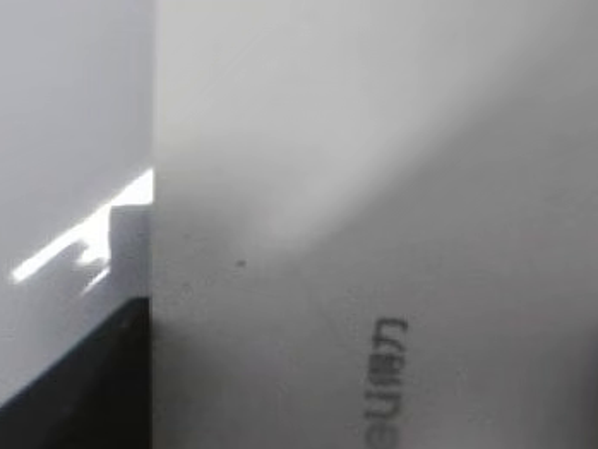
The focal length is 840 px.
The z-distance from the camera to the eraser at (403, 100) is 4.0 in.
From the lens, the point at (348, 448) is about 4.2 in away.
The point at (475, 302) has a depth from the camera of 4.1 in.
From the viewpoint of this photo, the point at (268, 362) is 4.2 in away.
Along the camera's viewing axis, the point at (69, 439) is 3.4 in out.
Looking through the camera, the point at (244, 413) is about 4.3 in away.
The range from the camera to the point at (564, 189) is 4.0 in.
